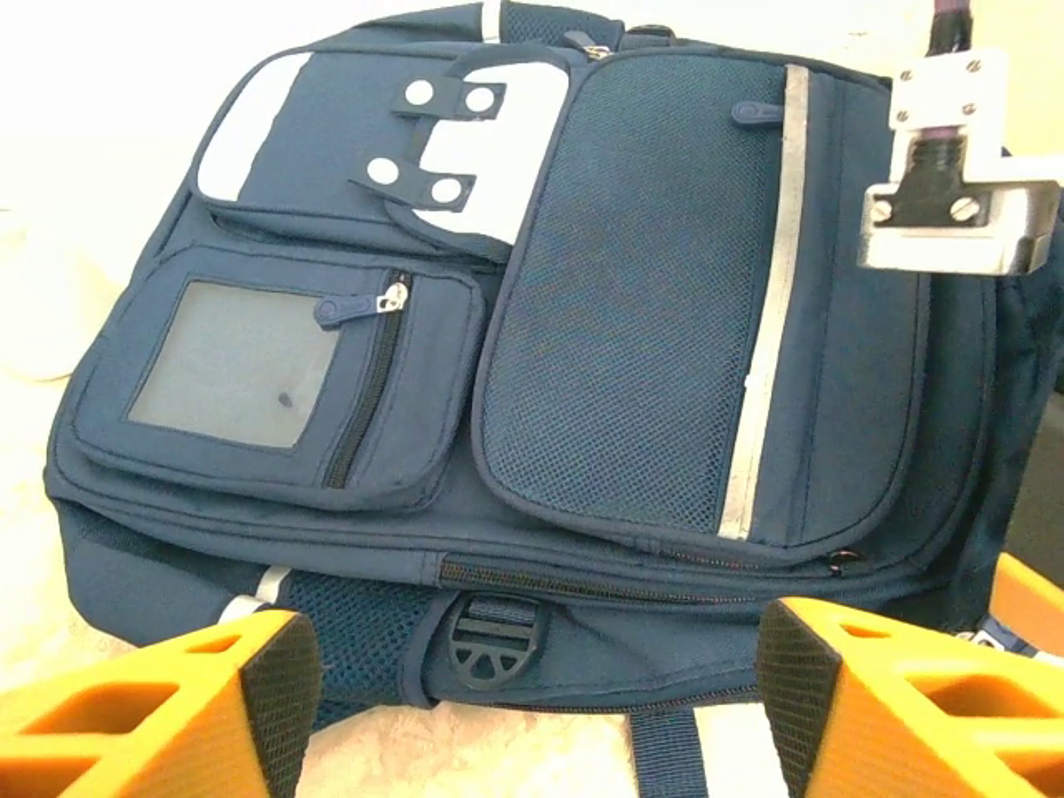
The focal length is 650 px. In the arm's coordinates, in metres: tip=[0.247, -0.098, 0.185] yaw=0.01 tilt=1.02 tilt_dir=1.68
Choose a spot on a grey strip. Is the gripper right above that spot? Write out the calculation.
Grey strip: at (737, 519)
Going straight down, the gripper lands at: (611, 737)
Gap right in the picture ≈ 0.046 m
Gap up in the picture ≈ 0.055 m
Picture right, in the arm's axes = (cos(yaw), sin(yaw)) = (cos(0.01), sin(0.01)) = (1.000, 0.010)
Picture up, in the arm's axes = (-sin(yaw), cos(yaw)) = (-0.010, 1.000)
Move = gap right · picture right + gap up · picture up = 0.046 · (1.000, 0.010) + 0.055 · (-0.010, 1.000) = (0.045, 0.055) m
Goal = tip + move = (0.247, -0.098) + (0.045, 0.055) = (0.292, -0.043) m
Length of the move = √(0.045² + 0.055²) = 0.071 m
Lined up (within 0.02 m)? 0.071 ≥ 0.02, so no
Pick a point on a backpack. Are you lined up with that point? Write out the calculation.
Backpack: at (501, 364)
Going straight down, the gripper lands at: (611, 737)
Gap right in the picture ≈ -0.028 m
Gap up in the picture ≈ 0.111 m
Picture right, in the arm's axes = (cos(yaw), sin(yaw)) = (cos(0.01), sin(0.01)) = (1.000, 0.010)
Picture up, in the arm's axes = (-sin(yaw), cos(yaw)) = (-0.010, 1.000)
Move = gap right · picture right + gap up · picture up = -0.028 · (1.000, 0.010) + 0.111 · (-0.010, 1.000) = (-0.029, 0.111) m
Goal = tip + move = (0.247, -0.098) + (-0.029, 0.111) = (0.218, 0.013) m
Length of the move = √((-0.029)² + 0.111²) = 0.115 m
Lined up (within 0.02 m)? 0.115 ≥ 0.02, so no
